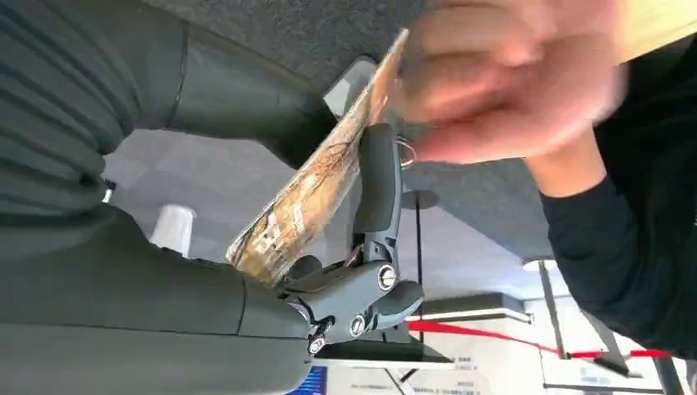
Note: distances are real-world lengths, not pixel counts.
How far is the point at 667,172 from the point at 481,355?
4934 millimetres

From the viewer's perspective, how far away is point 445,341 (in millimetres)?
5074

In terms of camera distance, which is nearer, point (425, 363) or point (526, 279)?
point (425, 363)

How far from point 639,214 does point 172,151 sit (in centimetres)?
202.0

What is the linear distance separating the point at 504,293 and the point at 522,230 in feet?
7.701

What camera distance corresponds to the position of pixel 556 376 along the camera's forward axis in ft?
15.728

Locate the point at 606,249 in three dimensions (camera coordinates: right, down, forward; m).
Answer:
(0.360, 0.070, 0.492)

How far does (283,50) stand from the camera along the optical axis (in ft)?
4.297

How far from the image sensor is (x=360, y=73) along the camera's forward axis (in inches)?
53.29

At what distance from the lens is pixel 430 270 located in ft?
12.882

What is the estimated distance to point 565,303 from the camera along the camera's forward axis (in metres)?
4.755

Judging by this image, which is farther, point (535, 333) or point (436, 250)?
point (535, 333)

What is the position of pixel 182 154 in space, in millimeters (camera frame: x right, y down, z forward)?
(-925, -253, 1965)

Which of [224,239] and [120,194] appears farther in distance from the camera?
[224,239]

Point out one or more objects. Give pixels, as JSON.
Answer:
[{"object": "card", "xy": [316, 185]}]

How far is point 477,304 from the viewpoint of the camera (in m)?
4.917

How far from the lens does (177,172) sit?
2.155 meters

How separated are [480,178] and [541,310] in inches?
153.72
